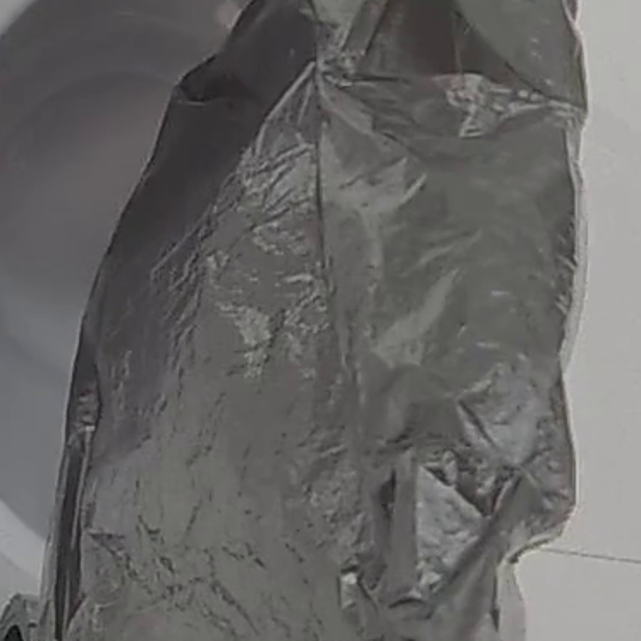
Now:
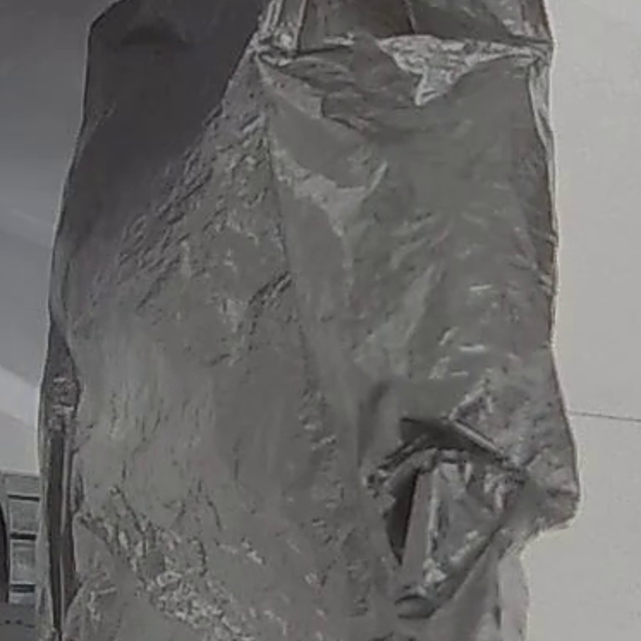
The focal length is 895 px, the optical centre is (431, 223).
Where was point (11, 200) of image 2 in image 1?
[42, 325]
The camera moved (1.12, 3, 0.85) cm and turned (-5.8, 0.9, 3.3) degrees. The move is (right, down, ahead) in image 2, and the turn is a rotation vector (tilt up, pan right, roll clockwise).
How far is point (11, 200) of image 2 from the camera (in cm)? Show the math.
Same point in image 1: (42, 325)
Lens distortion: too large to triangulate
Depth by eye ~ 39.9 cm
